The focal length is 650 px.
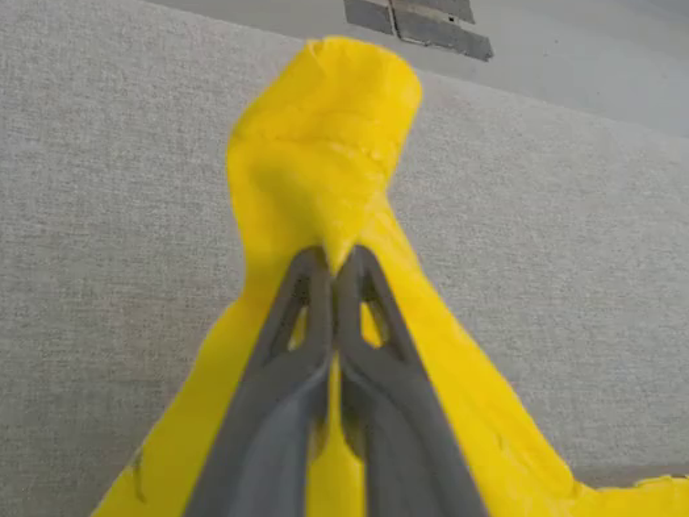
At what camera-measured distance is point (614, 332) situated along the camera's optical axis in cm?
29.9

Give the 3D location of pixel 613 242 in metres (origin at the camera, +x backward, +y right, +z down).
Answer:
(-0.330, 0.135, -0.009)

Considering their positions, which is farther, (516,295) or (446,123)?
(446,123)

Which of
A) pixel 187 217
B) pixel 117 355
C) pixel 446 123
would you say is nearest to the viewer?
pixel 117 355

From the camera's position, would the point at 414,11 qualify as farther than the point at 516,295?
Yes

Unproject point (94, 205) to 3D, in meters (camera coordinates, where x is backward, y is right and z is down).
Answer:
(-0.204, -0.081, -0.017)

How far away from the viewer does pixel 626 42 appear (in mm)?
1202

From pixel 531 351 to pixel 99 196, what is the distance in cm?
17.8

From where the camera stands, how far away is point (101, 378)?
0.602 ft

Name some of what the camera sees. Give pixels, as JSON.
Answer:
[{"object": "bunched peak", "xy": [324, 153]}]

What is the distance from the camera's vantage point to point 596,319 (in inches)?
11.69

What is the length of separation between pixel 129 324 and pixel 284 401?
5.12 inches

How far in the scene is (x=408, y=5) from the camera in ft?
3.046

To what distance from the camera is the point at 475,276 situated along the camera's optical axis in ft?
0.890

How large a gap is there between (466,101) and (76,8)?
0.628 feet

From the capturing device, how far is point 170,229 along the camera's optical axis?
0.699 feet

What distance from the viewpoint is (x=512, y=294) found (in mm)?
277

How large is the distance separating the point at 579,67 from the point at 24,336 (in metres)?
1.093
